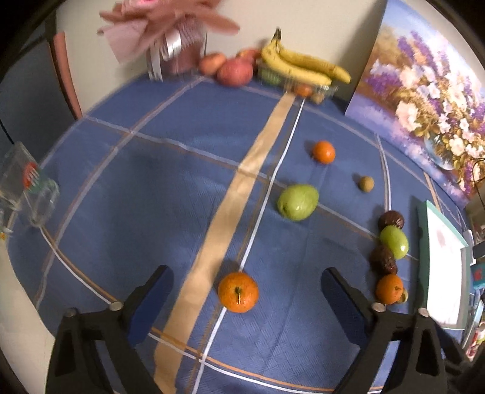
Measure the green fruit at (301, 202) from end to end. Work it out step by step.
True span: about 4.1 cm
Edges: (280, 194), (315, 208)
Apparent span = sqrt((315 - 280)^2 + (208 - 194)^2) = 38 px
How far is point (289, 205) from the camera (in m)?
0.184
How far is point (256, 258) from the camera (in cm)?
18.3
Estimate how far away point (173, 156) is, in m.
0.225
